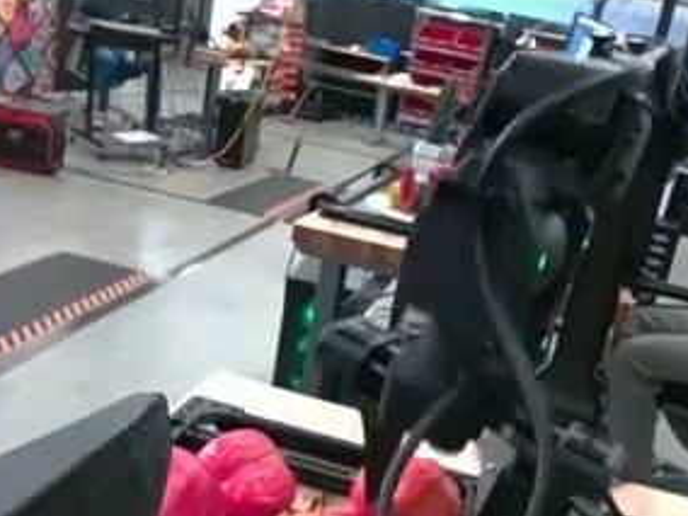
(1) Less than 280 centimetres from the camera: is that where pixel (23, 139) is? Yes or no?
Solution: No
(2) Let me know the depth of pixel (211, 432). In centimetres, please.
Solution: Close to 78.8 centimetres.
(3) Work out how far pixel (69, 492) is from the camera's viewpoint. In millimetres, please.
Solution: Its depth is about 80 millimetres.
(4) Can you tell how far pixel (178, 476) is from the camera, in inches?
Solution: About 18.1 inches from the camera.
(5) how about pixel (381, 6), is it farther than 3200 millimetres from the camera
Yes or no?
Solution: Yes
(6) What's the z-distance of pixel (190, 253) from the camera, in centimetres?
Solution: It's roughly 416.8 centimetres from the lens.
